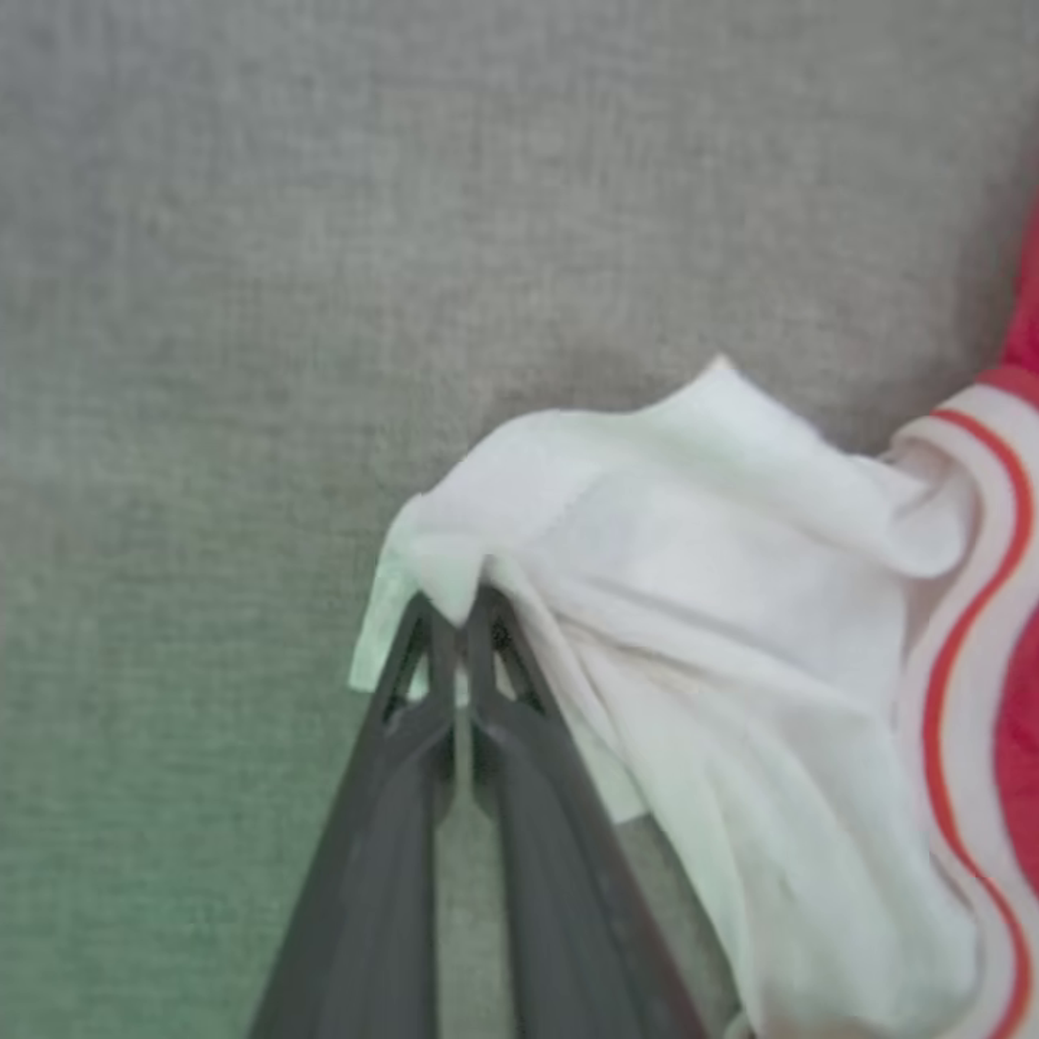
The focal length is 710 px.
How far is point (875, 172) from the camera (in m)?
0.121
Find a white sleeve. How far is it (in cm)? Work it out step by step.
Location: (697, 577)
Opposite edges: (632, 819), (937, 457)
Size in the image = √((937 − 632)² + (819 − 457)²) = 473 px
True size ≈ 7.7 cm
Distance = focal length × true size ÷ size in the image = 710 × 7.7 ÷ 473 = 11.6 cm
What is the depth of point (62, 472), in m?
0.102
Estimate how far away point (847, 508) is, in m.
0.110
